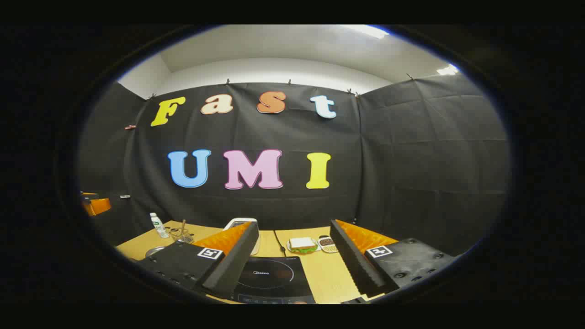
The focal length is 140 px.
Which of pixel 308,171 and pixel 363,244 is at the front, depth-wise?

pixel 363,244

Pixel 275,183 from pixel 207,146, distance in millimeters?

505 mm

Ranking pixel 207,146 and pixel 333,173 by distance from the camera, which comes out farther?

pixel 333,173

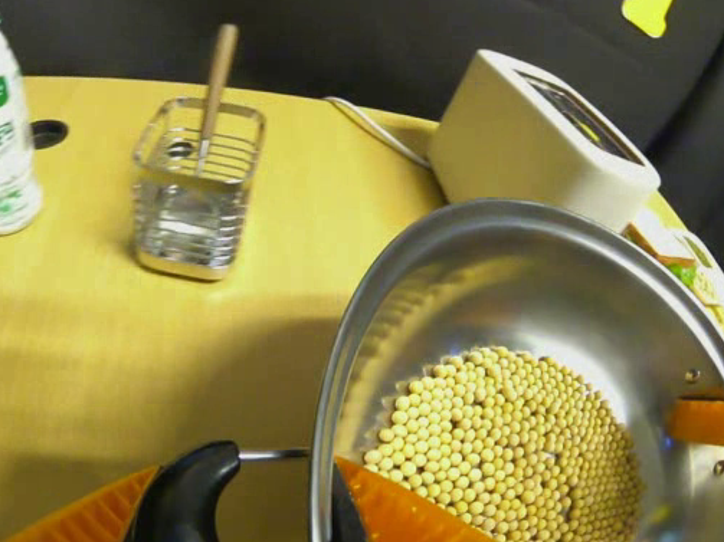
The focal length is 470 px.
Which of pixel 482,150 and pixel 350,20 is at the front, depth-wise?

pixel 482,150

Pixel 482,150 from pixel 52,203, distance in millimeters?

398 mm

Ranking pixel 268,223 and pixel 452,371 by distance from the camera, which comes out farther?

pixel 268,223

